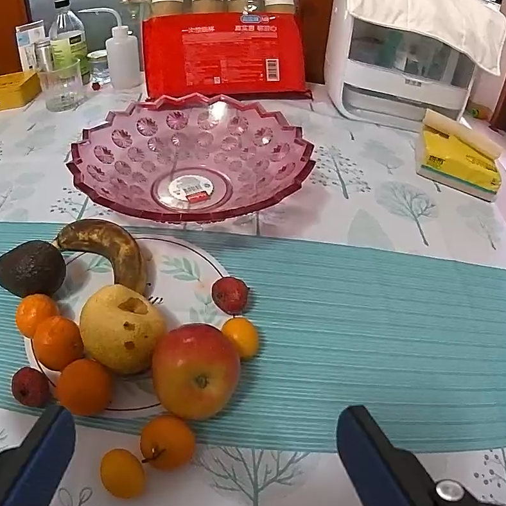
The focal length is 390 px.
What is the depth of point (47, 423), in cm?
10.2
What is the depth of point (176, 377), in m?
0.261
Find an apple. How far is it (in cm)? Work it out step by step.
Pixel: (195, 366)
Endpoints: (195, 323), (195, 418)
Size in the image = 418 − 323 = 95 px
Actual size ≈ 6.7 cm
Depth = focal length × actual size / size in the image = 390 × 6.7 / 95 = 27.5 cm
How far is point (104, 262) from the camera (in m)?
0.394
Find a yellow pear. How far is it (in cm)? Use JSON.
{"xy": [120, 325], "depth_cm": 27.8}
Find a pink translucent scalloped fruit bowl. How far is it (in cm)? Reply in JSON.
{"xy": [191, 157], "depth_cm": 49.7}
